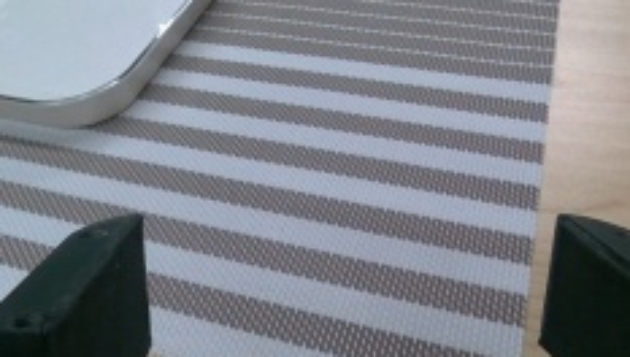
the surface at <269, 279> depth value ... 18 cm
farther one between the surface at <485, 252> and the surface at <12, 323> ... the surface at <485, 252>
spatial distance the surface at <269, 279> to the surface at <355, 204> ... 4 cm
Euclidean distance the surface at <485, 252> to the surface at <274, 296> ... 7 cm
